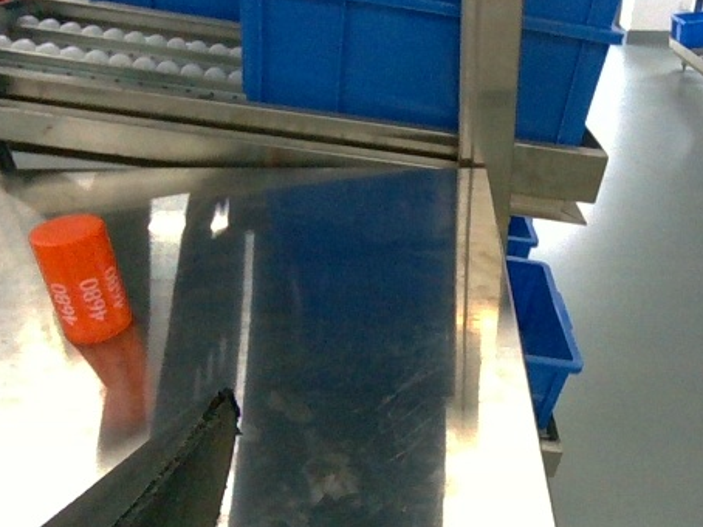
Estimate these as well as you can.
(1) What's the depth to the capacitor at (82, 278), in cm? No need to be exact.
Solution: 42 cm
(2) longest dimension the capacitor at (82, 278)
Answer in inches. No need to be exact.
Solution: 4 in
